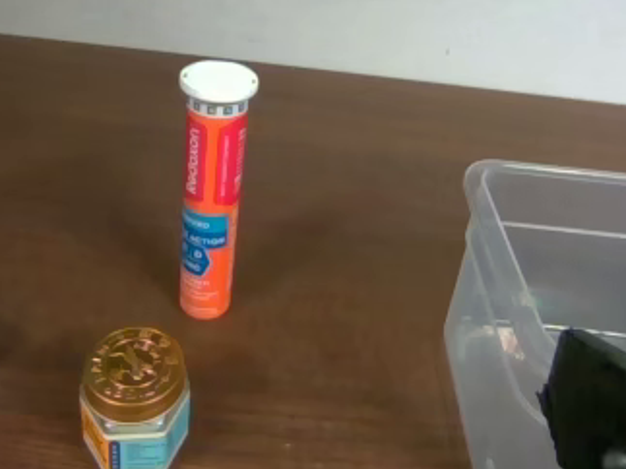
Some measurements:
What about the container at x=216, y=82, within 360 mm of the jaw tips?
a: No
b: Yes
b
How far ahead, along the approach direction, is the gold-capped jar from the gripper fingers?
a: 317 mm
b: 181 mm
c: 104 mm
c
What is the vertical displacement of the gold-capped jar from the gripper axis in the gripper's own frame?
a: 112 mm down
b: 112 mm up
a
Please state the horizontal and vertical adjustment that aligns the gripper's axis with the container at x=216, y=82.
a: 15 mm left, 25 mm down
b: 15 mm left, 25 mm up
a
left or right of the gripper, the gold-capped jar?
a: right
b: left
b
